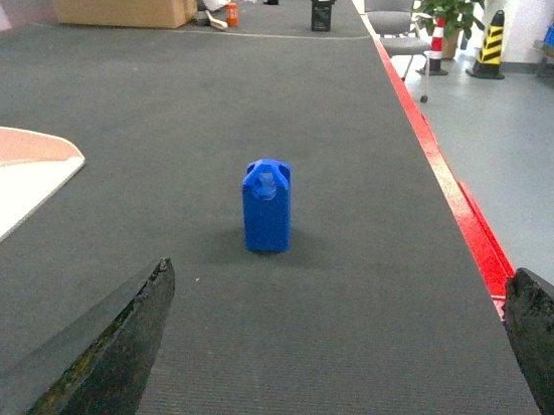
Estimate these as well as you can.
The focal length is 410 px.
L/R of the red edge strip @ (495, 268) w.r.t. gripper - Right
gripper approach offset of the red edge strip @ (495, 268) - 0.240 m
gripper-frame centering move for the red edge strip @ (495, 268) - Right 0.186 m, down 0.214 m
